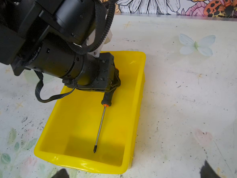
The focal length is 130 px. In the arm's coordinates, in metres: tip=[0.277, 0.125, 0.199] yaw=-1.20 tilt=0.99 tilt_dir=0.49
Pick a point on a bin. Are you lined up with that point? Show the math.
Bin: at (91, 166)
Spot straight below the gripper: (151, 177)
Error right in the picture ≈ -0.091 m
Error up in the picture ≈ 0.015 m
Picture right, in the arm's axes = (cos(yaw), sin(yaw)) = (cos(-1.20), sin(-1.20)) = (0.362, -0.932)
Picture up, in the arm's axes = (-sin(yaw), cos(yaw)) = (0.932, 0.362)
Move = error right × picture right + error up × picture up = -0.091 × (0.362, -0.932) + 0.015 × (0.932, 0.362) = (-0.019, 0.090) m
Goal = tip + move = (0.277, 0.125) + (-0.019, 0.090) = (0.258, 0.215) m
Length of the move = √((-0.019)² + 0.090²) = 0.092 m
Lined up (within 0.02 m)? 0.092 ≥ 0.02, so no
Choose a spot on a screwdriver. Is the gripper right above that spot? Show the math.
Screwdriver: at (100, 124)
Spot straight below the gripper: (151, 177)
Error right in the picture ≈ -0.114 m
Error up in the picture ≈ 0.106 m
Picture right, in the arm's axes = (cos(yaw), sin(yaw)) = (cos(-1.20), sin(-1.20)) = (0.362, -0.932)
Picture up, in the arm's axes = (-sin(yaw), cos(yaw)) = (0.932, 0.362)
Move = error right × picture right + error up × picture up = -0.114 × (0.362, -0.932) + 0.106 × (0.932, 0.362) = (0.058, 0.145) m
Goal = tip + move = (0.277, 0.125) + (0.058, 0.145) = (0.335, 0.270) m
Length of the move = √(0.058² + 0.145²) = 0.156 m
Lined up (within 0.02 m)? 0.156 ≥ 0.02, so no
